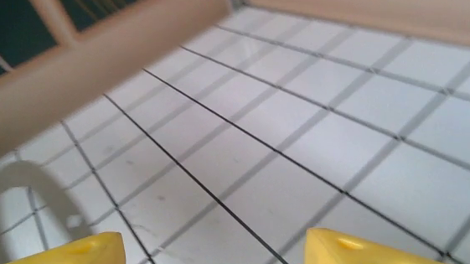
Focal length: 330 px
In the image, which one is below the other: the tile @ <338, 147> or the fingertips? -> the fingertips
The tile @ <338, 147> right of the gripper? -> yes
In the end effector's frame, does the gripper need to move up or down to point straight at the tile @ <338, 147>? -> down
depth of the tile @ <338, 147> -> 40.0 centimeters
